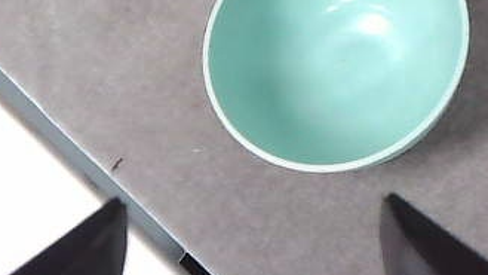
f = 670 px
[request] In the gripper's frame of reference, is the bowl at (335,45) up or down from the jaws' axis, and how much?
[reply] down by 0.048 m
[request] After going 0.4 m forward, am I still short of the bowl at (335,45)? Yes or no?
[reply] no
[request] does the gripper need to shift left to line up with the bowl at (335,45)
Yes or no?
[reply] no
